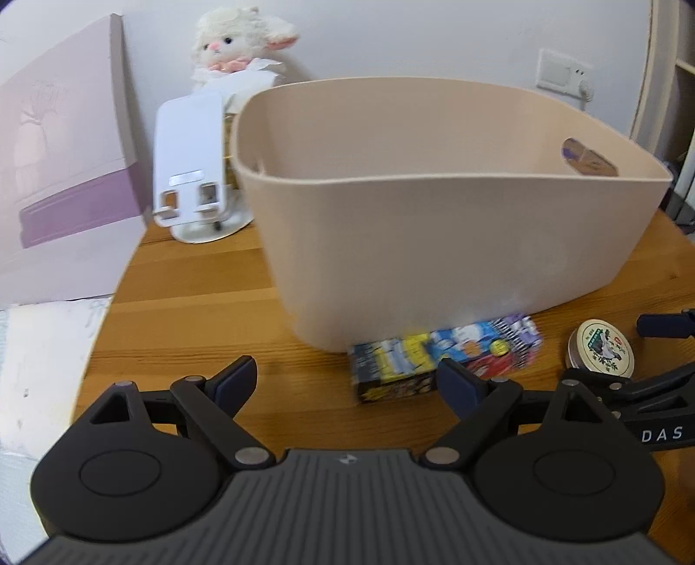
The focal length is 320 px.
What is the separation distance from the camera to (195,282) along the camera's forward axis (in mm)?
241

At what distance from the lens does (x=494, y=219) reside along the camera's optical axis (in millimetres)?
115

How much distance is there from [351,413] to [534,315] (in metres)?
0.146

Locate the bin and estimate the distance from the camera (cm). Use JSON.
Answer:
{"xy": [435, 226], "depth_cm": 11.4}

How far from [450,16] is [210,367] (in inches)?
24.60

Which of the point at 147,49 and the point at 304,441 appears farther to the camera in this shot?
the point at 147,49

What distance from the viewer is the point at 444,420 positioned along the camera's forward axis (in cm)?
16.0

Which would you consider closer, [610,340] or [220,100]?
[610,340]

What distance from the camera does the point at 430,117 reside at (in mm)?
274

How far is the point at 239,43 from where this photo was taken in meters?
0.332

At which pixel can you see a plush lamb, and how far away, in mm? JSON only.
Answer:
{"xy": [235, 44], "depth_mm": 331}

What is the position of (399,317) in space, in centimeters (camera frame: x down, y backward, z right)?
(1.6, -15.5, 2.4)

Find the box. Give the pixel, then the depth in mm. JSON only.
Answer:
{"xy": [412, 359], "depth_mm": 160}

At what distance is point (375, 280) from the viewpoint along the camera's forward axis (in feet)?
0.433

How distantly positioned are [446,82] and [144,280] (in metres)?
0.328

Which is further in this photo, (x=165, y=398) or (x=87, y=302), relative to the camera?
(x=87, y=302)

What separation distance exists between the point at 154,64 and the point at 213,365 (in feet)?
1.784

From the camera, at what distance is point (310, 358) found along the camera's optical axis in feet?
0.629

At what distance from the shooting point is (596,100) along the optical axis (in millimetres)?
508

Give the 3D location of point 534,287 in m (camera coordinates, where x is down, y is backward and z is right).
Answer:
(0.002, -0.163, 0.105)
